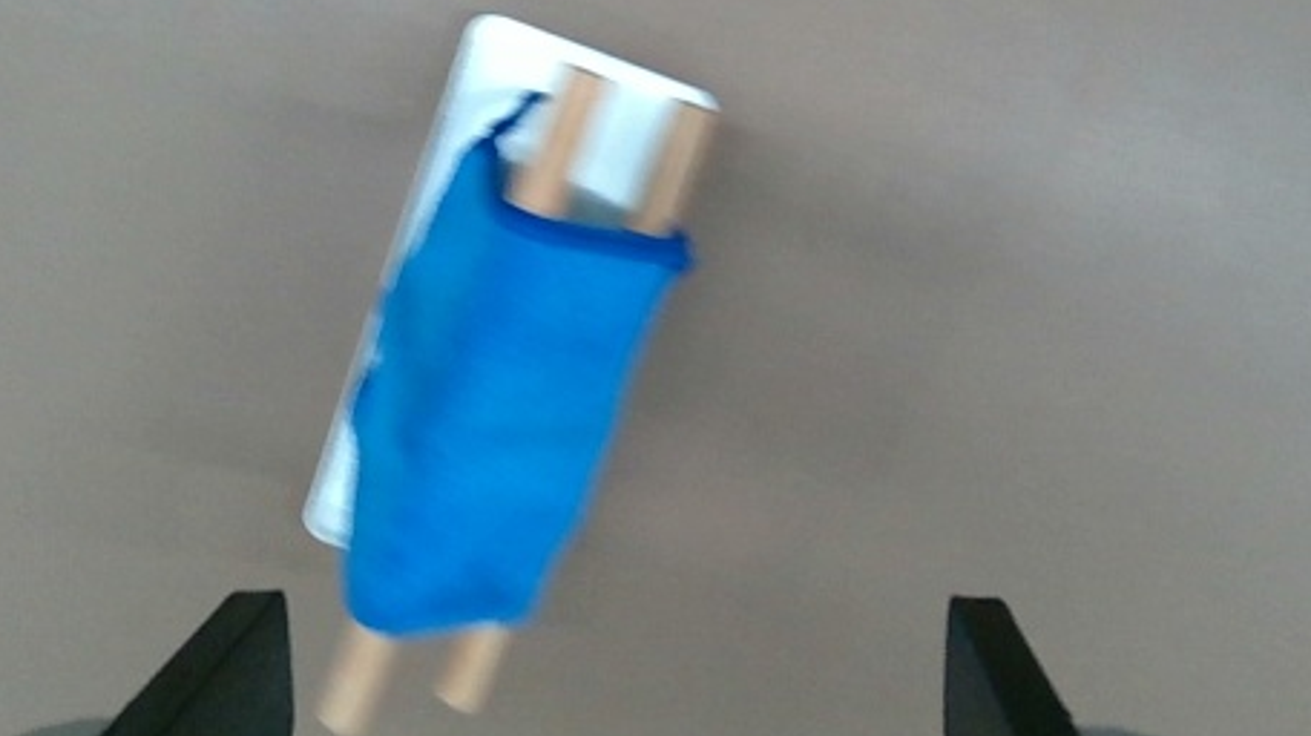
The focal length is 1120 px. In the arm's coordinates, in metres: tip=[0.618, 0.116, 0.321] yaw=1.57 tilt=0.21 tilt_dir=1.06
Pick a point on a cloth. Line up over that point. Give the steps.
Cloth: at (516, 317)
Going straight down, the gripper lands at: (543, 327)
Error right in the image ≈ -0.009 m
Error up in the image ≈ 0.004 m
Image right, in the arm's axes = (cos(yaw), sin(yaw)) = (cos(1.57), sin(1.57)) = (0.001, 1.000)
Image up, in the arm's axes = (-sin(yaw), cos(yaw)) = (-1.000, 0.001)
Move = error right × image right + error up × image up = -0.009 × (0.001, 1.000) + 0.004 × (-1.000, 0.001) = (-0.004, -0.009) m
Goal = tip + move = (0.618, 0.116) + (-0.004, -0.009) = (0.614, 0.107) m
Length of the move = √((-0.004)² + (-0.009)²) = 0.010 m
Lined up before the move (within 0.02 m)? 0.010 < 0.02, so yes
